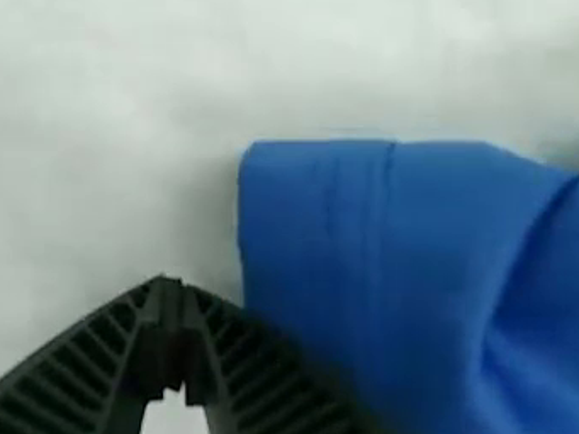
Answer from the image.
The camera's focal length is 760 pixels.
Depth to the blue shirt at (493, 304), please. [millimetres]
~124 millimetres.
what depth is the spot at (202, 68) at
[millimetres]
~118 millimetres.
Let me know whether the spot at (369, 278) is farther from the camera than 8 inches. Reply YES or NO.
NO.
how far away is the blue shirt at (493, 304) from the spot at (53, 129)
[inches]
~2.9 inches.
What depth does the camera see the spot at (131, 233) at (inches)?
~5.0 inches.
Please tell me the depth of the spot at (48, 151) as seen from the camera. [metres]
~0.122 metres.
